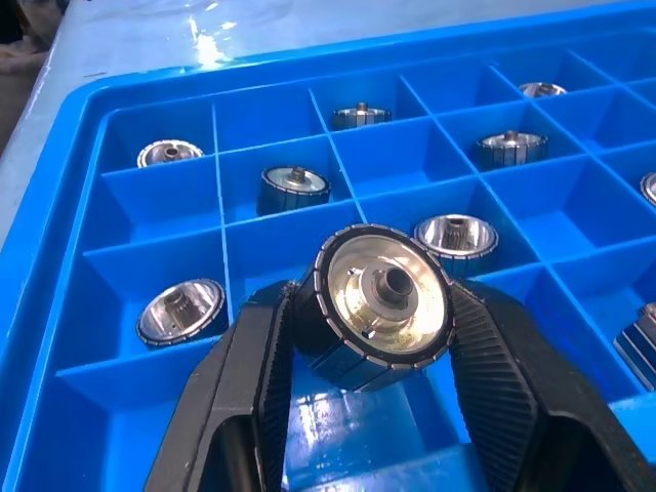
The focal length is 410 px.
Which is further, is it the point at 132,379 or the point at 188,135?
the point at 188,135

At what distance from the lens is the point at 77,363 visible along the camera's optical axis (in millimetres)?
117

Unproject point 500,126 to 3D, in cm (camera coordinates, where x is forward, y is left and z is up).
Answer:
(19.9, -8.9, 5.6)

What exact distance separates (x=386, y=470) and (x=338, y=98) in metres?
0.172

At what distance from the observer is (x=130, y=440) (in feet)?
0.408

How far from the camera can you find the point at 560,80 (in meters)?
0.222

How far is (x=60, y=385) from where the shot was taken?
4.17 inches

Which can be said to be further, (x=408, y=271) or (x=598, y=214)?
(x=598, y=214)

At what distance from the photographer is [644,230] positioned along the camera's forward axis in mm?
151

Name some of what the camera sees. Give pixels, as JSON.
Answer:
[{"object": "desk", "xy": [205, 26]}]

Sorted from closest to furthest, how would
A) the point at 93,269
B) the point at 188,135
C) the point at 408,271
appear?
the point at 408,271 → the point at 93,269 → the point at 188,135

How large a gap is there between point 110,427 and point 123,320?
40 millimetres

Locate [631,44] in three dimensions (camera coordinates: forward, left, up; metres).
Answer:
(0.219, -0.169, 0.106)

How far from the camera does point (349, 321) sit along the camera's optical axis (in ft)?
0.277

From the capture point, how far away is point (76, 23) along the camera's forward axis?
399mm

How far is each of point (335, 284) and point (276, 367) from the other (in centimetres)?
2.5

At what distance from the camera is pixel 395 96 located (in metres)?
0.213

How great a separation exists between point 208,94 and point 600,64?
0.211m
